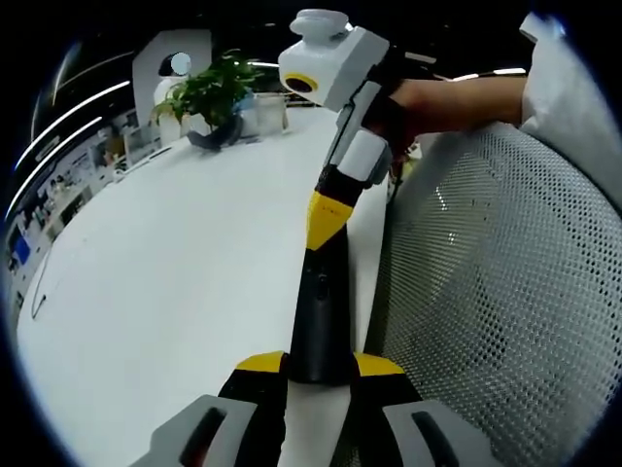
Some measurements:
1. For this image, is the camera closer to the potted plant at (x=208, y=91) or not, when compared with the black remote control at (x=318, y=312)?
No
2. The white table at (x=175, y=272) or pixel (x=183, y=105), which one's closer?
The white table at (x=175, y=272), by the look of it.
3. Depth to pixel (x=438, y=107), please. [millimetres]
Estimated at 118 mm.
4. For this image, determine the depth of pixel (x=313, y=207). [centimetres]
14.2 cm from the camera.
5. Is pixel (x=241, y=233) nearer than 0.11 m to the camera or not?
No
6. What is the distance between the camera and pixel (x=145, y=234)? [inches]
Roughly 8.8 in.
